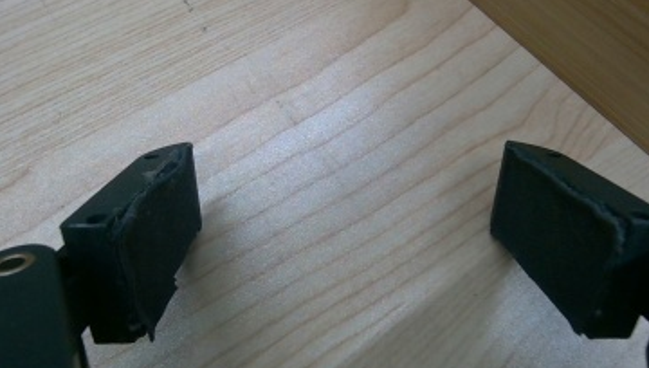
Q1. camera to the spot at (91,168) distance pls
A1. 10.6 centimeters.

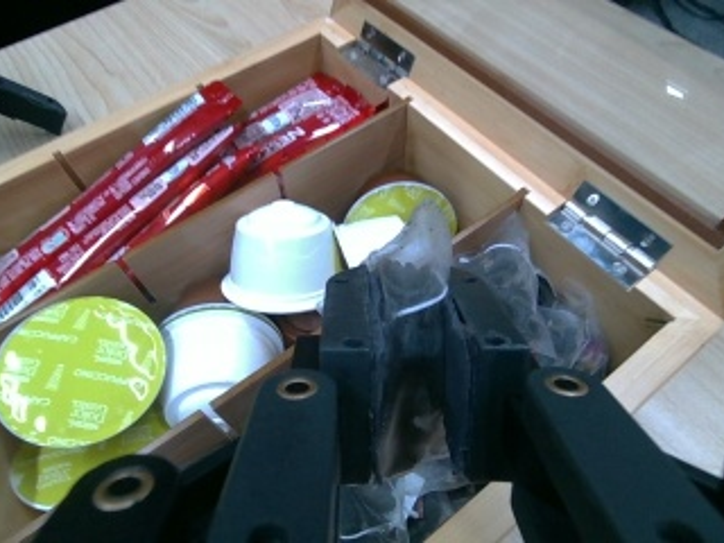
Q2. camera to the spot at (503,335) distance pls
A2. 8.0 centimeters.

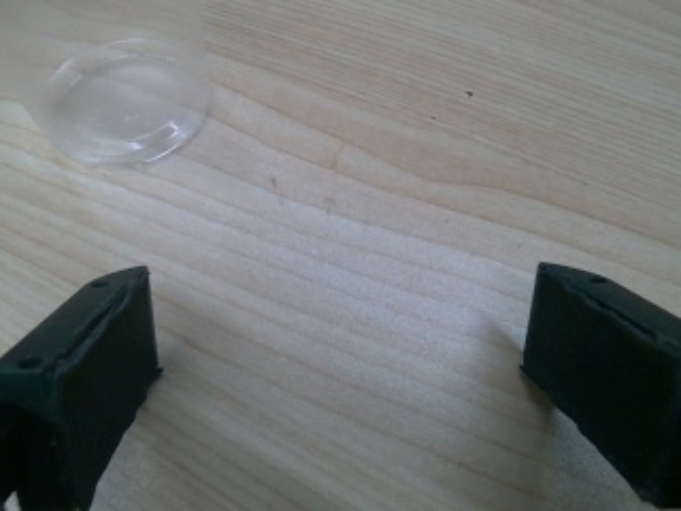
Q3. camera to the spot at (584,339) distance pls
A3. 7.6 centimeters.

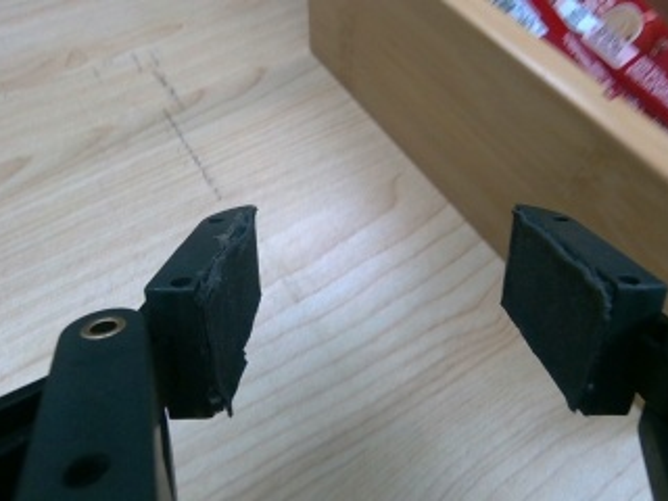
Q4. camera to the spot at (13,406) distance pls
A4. 6.6 centimeters.

